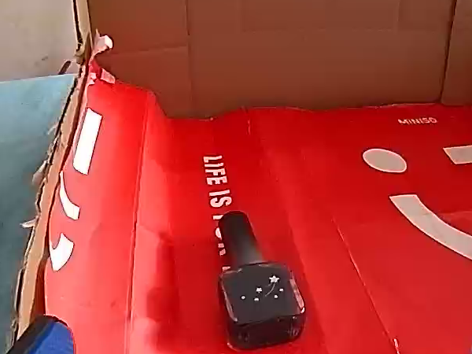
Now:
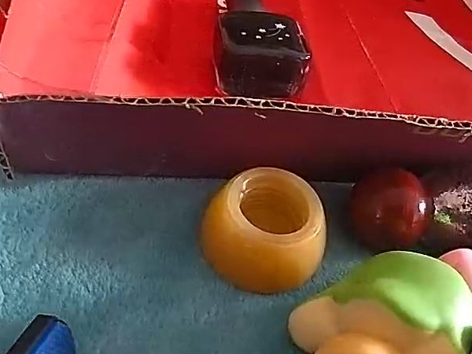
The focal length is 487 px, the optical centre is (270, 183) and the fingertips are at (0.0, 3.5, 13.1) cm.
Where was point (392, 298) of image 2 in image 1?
out of view
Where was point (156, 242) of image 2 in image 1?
out of view
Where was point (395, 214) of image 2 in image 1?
out of view
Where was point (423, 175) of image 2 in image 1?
out of view
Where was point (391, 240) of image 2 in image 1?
out of view
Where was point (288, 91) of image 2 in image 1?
[290, 336]
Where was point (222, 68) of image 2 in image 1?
[230, 329]
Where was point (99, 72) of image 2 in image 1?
out of view
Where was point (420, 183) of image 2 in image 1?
out of view
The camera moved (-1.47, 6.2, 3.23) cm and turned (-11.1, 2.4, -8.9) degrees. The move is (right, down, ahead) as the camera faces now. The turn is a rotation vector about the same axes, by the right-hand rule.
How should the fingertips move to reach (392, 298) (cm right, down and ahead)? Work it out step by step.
Same point in image 1: out of view, so can't triangulate
Estimated depth ≈ 10.0 cm
Right of the camera = (x - centre x) · depth / focal length = (392 - 270) · 10.0 / 487 = 2.5 cm
Down from the camera = (y - centre y) · depth / focal length = (298 - 183) · 10.0 / 487 = 2.4 cm
From the fingertips = (right, down, depth) - fingertips = (2.5, 2.4, 10.0) - (0.0, 3.5, 13.1) = (2.5, -1.1, -3.1) cm
Between the fingers? no
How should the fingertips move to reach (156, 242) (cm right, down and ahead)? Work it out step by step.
Same point in image 1: out of view, so can't triangulate
Estimated depth ≈ 13.6 cm
Right of the camera = (x - centre x) · depth / focal length = (156 - 270) · 13.6 / 487 = -3.2 cm
Down from the camera = (y - centre y) · depth / focal length = (242 - 183) · 13.6 / 487 = 1.6 cm
From the fingertips = (right, down, depth) - fingertips = (-3.2, 1.6, 13.6) - (0.0, 3.5, 13.1) = (-3.2, -1.9, 0.5) cm
Between the fingers? maybe
